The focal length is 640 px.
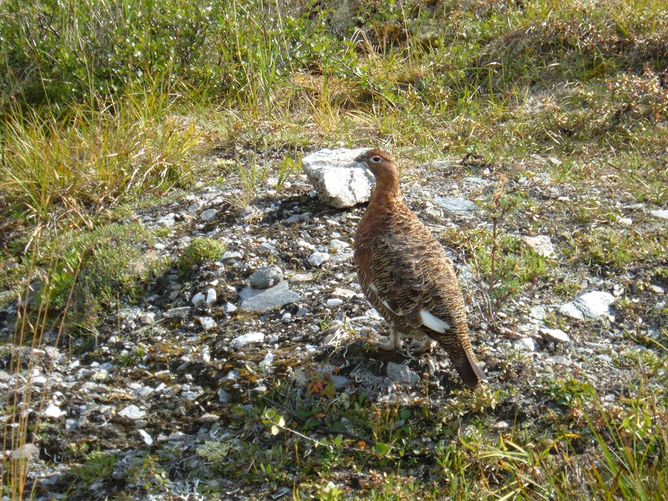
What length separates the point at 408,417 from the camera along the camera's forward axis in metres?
3.26

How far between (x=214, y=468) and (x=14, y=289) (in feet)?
7.74

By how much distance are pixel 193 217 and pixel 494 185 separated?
255cm

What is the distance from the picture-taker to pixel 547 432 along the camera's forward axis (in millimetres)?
3102

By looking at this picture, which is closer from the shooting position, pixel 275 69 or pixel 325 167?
pixel 325 167

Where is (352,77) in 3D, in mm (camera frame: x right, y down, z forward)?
(210, -1947, 7172)

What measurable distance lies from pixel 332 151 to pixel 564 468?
3450 millimetres

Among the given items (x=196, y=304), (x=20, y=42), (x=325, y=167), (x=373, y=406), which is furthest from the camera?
(x=20, y=42)

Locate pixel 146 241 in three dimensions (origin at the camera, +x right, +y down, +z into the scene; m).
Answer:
(-1.42, -0.07, 4.82)

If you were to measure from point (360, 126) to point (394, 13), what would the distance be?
2.19 metres

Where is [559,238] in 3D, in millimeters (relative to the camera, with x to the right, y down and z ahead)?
(1682, -89, 4754)

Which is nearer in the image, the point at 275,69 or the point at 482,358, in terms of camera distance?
the point at 482,358

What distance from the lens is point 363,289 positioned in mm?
3691

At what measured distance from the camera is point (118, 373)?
12.5 feet

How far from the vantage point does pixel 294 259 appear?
181 inches

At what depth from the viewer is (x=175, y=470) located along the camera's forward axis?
3105 mm

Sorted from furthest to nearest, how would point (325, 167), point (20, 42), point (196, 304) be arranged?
point (20, 42), point (325, 167), point (196, 304)

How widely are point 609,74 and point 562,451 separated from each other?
17.2ft

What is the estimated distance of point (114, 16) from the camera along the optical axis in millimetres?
6711

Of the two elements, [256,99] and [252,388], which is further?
[256,99]

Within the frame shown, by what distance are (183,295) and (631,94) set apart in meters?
4.68

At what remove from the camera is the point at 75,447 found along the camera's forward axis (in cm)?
323

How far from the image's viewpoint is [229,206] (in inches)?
207
